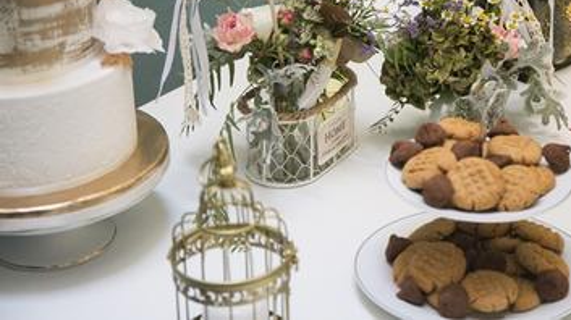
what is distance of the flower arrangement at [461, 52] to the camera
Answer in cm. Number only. 211.6
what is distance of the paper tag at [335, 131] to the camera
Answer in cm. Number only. 210.5
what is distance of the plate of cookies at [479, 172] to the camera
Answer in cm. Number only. 180.4
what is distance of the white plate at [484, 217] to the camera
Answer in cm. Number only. 176.2
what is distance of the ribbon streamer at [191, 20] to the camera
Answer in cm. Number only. 199.6
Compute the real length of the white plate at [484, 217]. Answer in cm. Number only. 18.0
